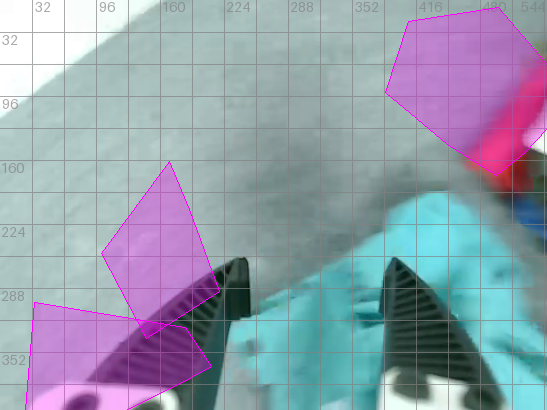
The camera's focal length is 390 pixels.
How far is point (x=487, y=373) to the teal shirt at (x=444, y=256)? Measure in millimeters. 162 millimeters
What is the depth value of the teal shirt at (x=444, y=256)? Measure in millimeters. The teal shirt at (x=444, y=256) sits about 230 millimeters away.
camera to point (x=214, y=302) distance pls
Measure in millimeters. Somewhere near 106 millimeters.
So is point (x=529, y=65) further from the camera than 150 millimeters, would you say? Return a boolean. true
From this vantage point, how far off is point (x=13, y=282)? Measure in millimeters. It's about 276 millimeters away.
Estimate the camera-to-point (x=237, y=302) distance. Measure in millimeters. Depth: 116 millimeters.
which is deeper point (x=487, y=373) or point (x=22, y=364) That would be point (x=22, y=364).
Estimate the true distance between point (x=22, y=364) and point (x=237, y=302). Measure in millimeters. It's about 228 millimeters.
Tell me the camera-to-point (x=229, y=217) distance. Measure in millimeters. 270 millimeters from the camera.
